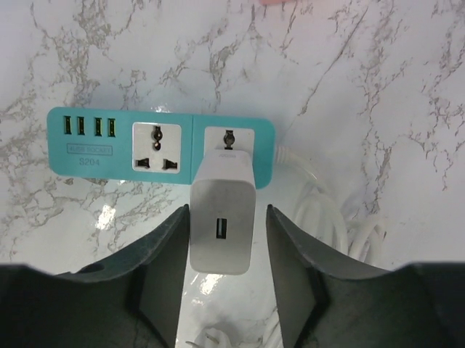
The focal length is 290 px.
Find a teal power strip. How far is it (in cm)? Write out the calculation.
Pixel: (94, 143)
Opposite edges: (158, 181), (162, 113)
Span in the image = √((162 − 158)² + (181 − 113)²) = 68 px
Actual span ≈ 4.8 cm
Depth = focal length × actual span / span in the image = 290 × 4.8 / 68 = 20.5 cm
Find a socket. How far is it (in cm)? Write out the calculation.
Pixel: (155, 141)
Opposite edges: (156, 122), (156, 172)
Span in the image = 172 − 122 = 50 px
Actual span ≈ 3.4 cm
Depth = focal length × actual span / span in the image = 290 × 3.4 / 50 = 19.7 cm
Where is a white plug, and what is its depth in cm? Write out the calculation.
Pixel: (223, 195)
Opposite edges: (190, 211), (254, 212)
Span in the image = √((254 − 190)² + (212 − 211)²) = 64 px
Actual span ≈ 3.1 cm
Depth = focal length × actual span / span in the image = 290 × 3.1 / 64 = 14.0 cm
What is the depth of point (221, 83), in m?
0.21
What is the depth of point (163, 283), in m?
0.09
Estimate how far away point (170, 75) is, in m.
0.22
